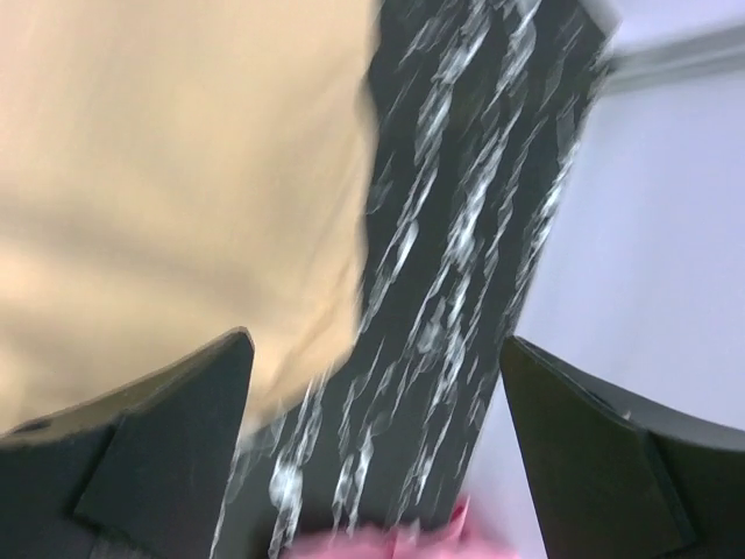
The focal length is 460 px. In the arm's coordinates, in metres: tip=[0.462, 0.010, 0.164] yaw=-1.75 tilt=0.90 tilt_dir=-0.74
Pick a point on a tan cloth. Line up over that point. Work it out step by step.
Tan cloth: at (187, 142)
Where the gripper would land: (235, 289)
Gap right in the image: about -0.023 m
Gap up in the image: about 0.082 m
Image right, in the arm's axes = (cos(yaw), sin(yaw)) = (cos(-1.75), sin(-1.75)) = (-0.178, -0.984)
Image up, in the arm's axes = (-sin(yaw), cos(yaw)) = (0.984, -0.178)
Move = gap right * image right + gap up * image up = -0.023 * (-0.178, -0.984) + 0.082 * (0.984, -0.178) = (0.085, 0.008) m
Target = tip + move = (0.462, 0.010) + (0.085, 0.008) = (0.547, 0.018) m
Length of the move = sqrt(0.085^2 + 0.008^2) = 0.085 m
Lined up before moving (within 0.02 m)? 0.085 >= 0.02, so no
